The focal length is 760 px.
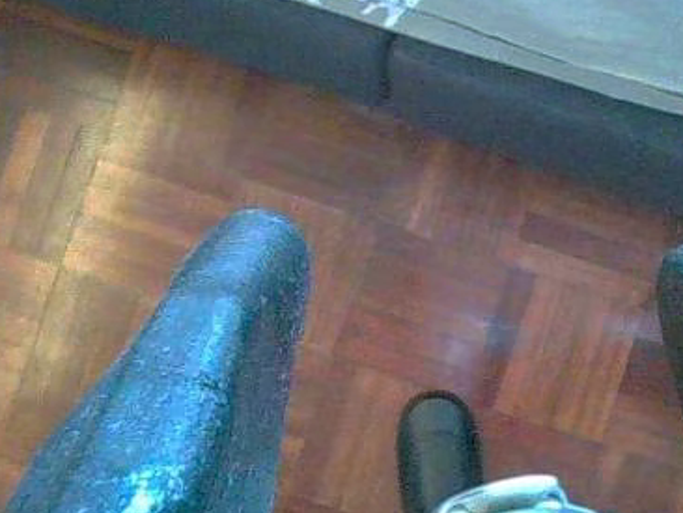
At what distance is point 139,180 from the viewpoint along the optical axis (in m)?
0.704

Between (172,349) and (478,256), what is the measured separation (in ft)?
2.030

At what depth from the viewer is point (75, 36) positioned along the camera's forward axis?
712mm

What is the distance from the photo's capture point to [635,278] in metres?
0.652

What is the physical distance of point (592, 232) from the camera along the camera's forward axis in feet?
2.161

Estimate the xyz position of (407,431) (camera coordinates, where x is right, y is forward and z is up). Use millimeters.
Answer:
(60, 674, -157)

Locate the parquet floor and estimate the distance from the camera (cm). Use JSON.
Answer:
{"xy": [69, 206], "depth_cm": 71.0}

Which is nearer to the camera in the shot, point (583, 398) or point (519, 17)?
point (519, 17)

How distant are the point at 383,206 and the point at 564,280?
0.583 ft

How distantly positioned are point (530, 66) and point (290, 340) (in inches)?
12.47

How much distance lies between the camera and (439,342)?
678 mm

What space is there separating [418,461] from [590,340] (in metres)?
0.188

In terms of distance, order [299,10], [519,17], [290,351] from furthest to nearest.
[299,10], [519,17], [290,351]

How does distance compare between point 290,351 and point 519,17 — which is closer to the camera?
point 290,351

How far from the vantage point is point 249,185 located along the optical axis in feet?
2.273

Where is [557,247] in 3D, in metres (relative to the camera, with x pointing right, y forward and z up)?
(0.195, 0.662, 0.008)

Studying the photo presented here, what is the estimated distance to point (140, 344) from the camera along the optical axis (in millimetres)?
71

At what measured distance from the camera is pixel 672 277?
9.7 cm
